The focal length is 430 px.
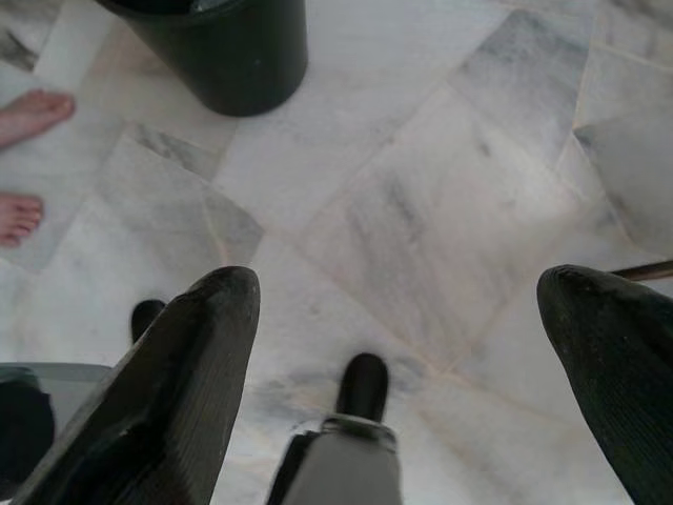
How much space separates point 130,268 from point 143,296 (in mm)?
54

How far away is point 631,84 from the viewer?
728 mm

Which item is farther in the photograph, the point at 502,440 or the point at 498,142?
the point at 498,142

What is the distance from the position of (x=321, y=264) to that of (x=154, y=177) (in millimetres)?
340

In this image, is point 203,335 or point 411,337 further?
point 411,337

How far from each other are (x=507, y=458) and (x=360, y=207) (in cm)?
45.1

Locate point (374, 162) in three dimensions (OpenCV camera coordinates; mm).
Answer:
(72, -147, 731)

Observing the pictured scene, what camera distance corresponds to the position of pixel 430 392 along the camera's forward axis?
2.160ft

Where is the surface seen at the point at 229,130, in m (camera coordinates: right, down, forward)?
(-0.184, -0.209, 0.760)

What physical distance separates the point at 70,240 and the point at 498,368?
2.478 feet

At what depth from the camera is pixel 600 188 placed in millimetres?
702

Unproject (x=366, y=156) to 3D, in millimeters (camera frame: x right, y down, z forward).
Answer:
(58, -158, 734)

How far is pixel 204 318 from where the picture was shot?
72 millimetres

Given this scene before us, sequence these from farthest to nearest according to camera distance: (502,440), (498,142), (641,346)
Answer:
(498,142)
(502,440)
(641,346)

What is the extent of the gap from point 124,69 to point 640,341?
93.2cm

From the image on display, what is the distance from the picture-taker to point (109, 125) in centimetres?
78.4

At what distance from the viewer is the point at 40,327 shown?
28.66 inches

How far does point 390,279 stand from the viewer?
693 millimetres

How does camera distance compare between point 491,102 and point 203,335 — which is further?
point 491,102

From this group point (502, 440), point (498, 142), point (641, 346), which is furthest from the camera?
point (498, 142)

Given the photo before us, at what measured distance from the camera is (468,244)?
697 millimetres

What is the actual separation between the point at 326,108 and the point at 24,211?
564mm

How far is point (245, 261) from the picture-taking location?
28.17 inches
